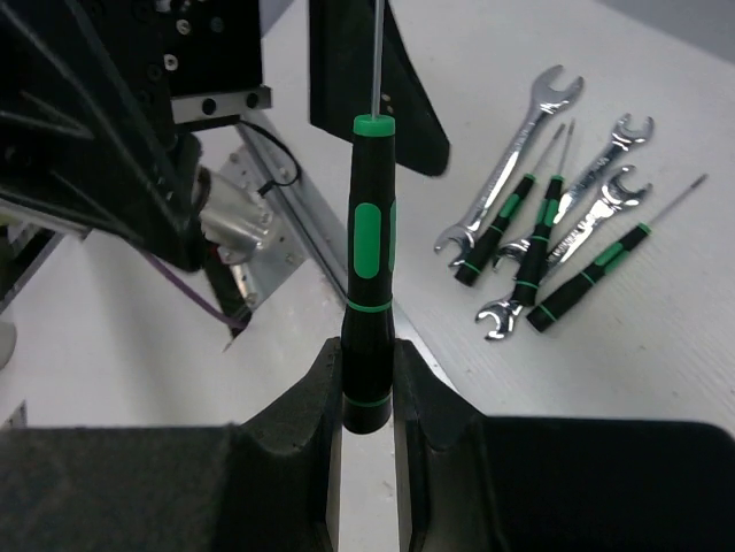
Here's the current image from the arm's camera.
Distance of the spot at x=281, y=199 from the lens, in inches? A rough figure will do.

Its depth is about 19 in.

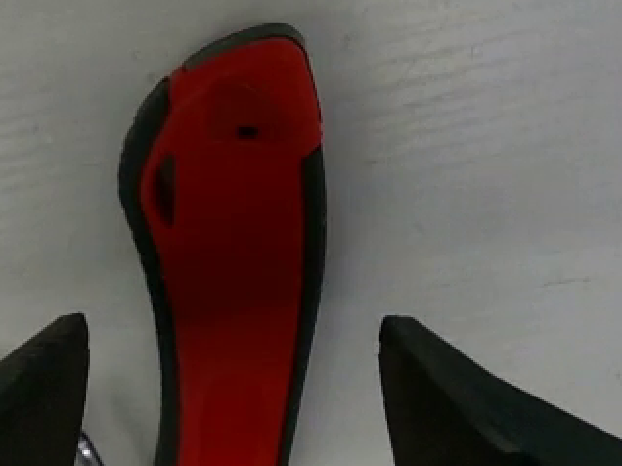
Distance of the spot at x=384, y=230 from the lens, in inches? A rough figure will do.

Its depth is about 7 in.

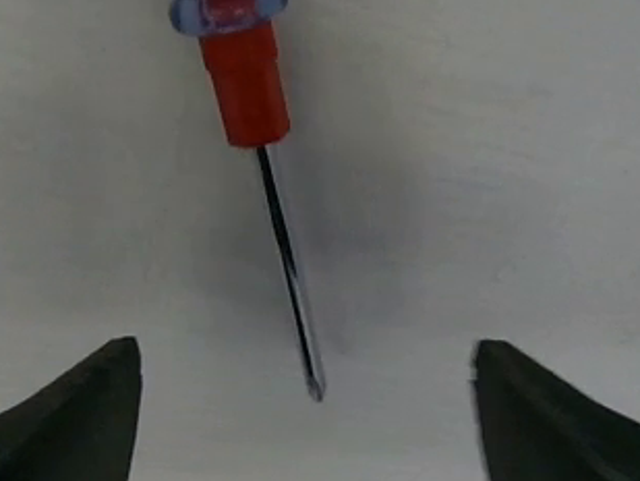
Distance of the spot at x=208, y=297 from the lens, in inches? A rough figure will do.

Its depth is about 7 in.

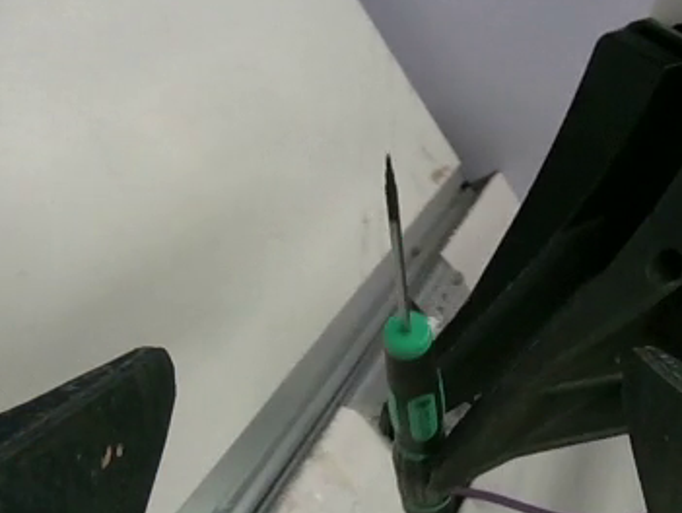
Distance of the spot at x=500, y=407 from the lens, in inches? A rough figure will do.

Its depth is about 7 in.

